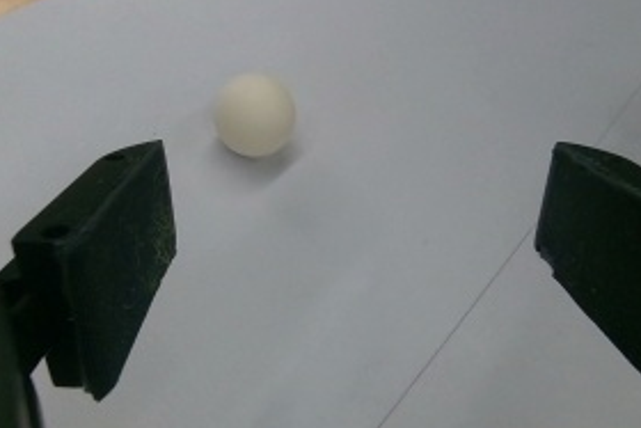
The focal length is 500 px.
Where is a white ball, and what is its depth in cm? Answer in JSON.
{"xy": [255, 106], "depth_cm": 22.5}
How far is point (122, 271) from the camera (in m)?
0.084
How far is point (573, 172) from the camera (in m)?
0.095
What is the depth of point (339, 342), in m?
0.207
